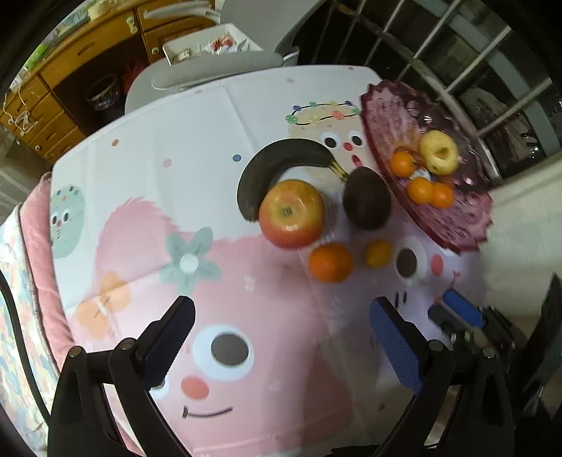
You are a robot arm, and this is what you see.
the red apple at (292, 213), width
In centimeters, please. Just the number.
6.1

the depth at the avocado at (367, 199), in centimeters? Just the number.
20.6

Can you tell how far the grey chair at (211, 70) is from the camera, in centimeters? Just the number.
25.2

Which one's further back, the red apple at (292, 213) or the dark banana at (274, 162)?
dark banana

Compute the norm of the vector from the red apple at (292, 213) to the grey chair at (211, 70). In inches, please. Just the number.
10.9

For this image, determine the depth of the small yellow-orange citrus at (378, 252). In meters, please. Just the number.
0.223

